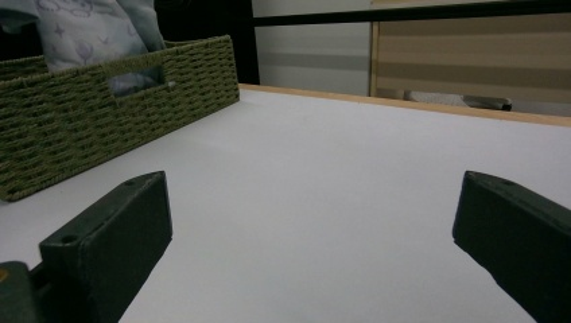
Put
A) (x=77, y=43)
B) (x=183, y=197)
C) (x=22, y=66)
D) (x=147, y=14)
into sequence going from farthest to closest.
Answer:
1. (x=22, y=66)
2. (x=147, y=14)
3. (x=77, y=43)
4. (x=183, y=197)

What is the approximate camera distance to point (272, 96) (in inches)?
22.74

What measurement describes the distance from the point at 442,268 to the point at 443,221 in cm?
5.0

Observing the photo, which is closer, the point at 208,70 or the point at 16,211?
the point at 16,211

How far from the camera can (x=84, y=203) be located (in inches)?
11.94

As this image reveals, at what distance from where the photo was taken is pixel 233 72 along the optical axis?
541 mm

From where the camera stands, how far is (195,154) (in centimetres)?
38.2

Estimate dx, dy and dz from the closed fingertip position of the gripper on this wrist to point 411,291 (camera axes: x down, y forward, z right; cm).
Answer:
(7.2, 6.9, 7.0)

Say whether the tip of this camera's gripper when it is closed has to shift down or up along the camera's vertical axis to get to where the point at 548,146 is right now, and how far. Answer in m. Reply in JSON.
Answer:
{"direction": "up", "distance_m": 0.026}

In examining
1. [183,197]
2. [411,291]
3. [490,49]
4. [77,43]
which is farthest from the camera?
[490,49]

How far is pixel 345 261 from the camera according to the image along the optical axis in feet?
0.68

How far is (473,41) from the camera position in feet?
4.02

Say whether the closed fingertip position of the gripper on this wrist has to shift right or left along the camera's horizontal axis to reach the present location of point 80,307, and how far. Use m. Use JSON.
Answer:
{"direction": "left", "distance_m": 0.050}

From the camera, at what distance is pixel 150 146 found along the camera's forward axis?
1.382ft

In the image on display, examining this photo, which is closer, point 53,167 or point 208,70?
point 53,167

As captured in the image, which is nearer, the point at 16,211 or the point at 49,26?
the point at 16,211

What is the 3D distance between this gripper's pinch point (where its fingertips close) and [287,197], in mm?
169

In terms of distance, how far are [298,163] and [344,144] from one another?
70 millimetres

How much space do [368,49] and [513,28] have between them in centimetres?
58.0

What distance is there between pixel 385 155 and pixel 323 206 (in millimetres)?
114

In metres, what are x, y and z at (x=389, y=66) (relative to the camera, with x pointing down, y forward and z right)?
(-0.484, 1.471, 0.533)

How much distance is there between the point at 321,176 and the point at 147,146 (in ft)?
0.88

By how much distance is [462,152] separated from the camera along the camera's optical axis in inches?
12.57

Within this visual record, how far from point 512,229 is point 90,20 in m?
0.49

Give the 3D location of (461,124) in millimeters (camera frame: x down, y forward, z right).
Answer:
(-50, 383, 233)

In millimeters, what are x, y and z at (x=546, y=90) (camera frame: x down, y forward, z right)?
(-286, 1160, 1046)

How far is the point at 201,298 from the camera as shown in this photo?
0.19 metres
